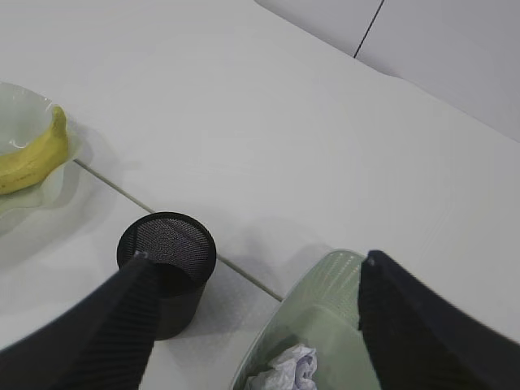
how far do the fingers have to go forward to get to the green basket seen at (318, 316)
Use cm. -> 24.4 centimeters.
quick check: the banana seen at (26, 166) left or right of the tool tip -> Left.
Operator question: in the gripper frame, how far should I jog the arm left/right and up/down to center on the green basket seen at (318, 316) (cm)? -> 7.2 centimeters right, 25.3 centimeters down.
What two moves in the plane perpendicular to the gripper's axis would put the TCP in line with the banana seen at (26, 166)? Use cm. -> 24.6 centimeters left, 9.5 centimeters down.
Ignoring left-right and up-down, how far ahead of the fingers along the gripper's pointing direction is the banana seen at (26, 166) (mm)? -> 311 millimeters.
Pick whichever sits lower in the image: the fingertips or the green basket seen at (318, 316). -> The green basket seen at (318, 316).
